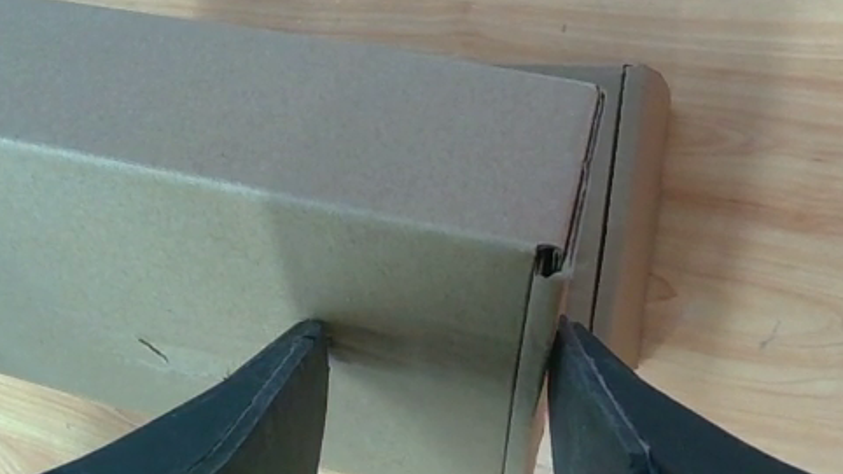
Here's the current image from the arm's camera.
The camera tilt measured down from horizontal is 63 degrees.
